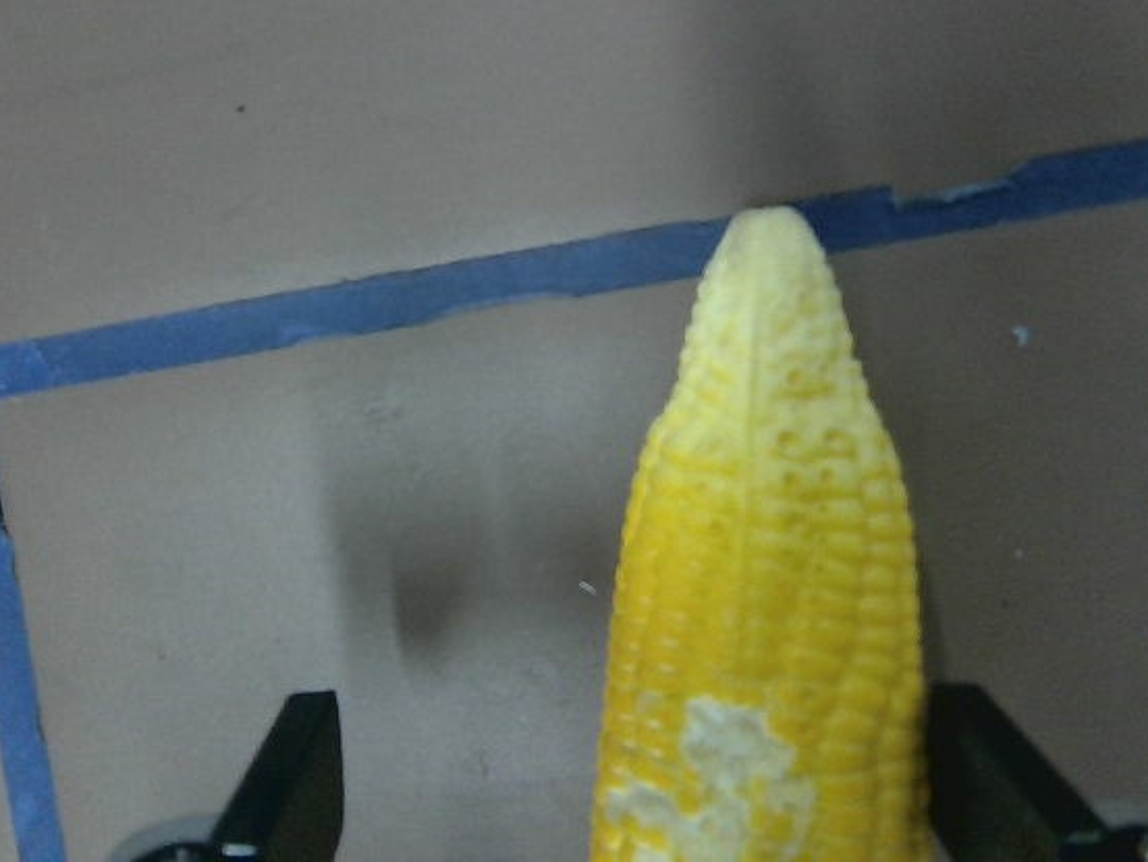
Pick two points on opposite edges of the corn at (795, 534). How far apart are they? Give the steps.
Physical size ≈ 4.2 cm
Edge pixels: (623, 534), (914, 534)
Size in pixels = 914 − 623 = 291 px
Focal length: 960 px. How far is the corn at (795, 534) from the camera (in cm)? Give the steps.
Depth = focal length × physical size / size in pixels = 960 × 4.2 / 291 = 13.9 cm
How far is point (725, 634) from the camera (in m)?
0.130
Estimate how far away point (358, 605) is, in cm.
17.7
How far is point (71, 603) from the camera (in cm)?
18.3
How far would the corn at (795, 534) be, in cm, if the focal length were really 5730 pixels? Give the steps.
Depth = focal length × physical size / size in pixels = 5730 × 4.2 / 291 = 82.7 cm
